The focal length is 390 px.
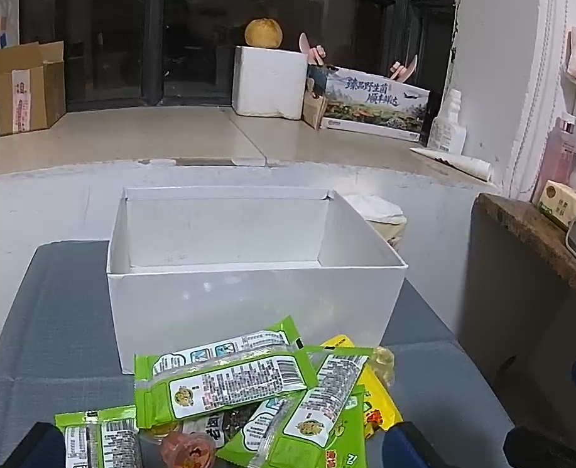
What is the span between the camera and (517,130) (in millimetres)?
727

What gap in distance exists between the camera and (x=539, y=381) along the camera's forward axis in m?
1.149

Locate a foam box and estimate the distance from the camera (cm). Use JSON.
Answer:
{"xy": [272, 80], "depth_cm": 90.6}

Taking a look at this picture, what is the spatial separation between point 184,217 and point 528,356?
4.435ft

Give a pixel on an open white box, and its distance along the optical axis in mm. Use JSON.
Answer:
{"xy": [253, 287], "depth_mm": 335}

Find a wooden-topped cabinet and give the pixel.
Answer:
[548,268]

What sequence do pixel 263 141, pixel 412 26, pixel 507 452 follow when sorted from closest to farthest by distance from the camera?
pixel 507 452 → pixel 263 141 → pixel 412 26

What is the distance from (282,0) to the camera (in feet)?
3.237

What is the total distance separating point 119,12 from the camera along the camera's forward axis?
86.8 cm

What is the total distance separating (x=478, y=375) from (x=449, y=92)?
72.1 centimetres

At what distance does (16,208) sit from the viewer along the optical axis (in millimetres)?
500

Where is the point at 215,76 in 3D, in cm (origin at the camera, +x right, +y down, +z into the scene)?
(-19.0, -46.5, 104.9)

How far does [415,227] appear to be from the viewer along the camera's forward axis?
0.758 metres

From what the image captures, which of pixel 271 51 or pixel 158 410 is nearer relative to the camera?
pixel 158 410

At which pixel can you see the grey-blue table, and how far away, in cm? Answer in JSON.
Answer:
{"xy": [33, 381], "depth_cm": 30.4}

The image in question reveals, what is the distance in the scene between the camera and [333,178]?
0.655 metres

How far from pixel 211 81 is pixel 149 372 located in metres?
0.943

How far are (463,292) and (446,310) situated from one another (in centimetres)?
6.6

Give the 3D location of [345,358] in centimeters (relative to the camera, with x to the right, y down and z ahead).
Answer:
(5.3, 10.7, 32.4)

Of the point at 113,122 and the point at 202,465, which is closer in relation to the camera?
the point at 202,465

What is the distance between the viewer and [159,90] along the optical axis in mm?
1004
